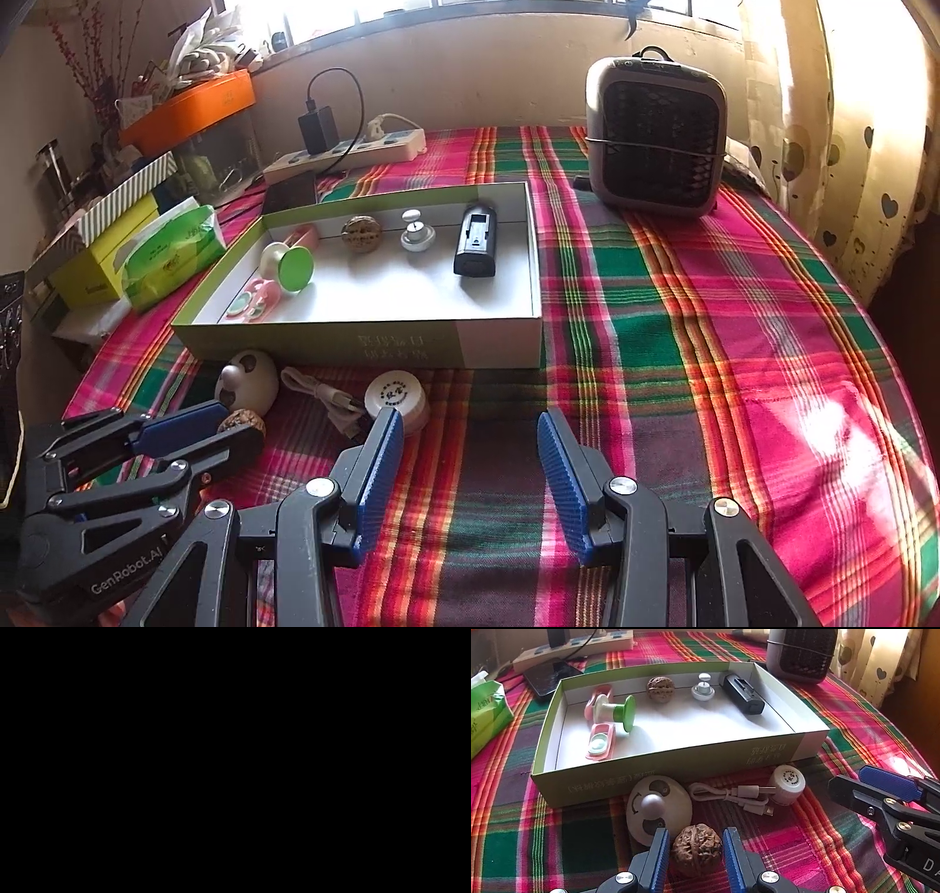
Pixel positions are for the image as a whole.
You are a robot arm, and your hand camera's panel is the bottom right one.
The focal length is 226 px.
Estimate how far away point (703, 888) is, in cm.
12.0
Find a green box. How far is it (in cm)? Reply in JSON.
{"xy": [659, 769], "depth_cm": 14.5}
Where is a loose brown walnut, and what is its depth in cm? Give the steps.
Pixel: (697, 849)
Edges: (676, 837), (716, 865)
Size in the image = sqrt((716 - 676)**2 + (865 - 837)**2) = 49 px
True size ~ 2.5 cm
Distance from the camera = focal length * true size / size in the image = 226 * 2.5 / 49 = 11.5 cm
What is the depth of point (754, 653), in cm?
42.5
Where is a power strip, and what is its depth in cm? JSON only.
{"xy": [573, 645], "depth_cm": 32.6}
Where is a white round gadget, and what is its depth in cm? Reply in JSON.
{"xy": [657, 809], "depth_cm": 12.7}
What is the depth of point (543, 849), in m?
0.12
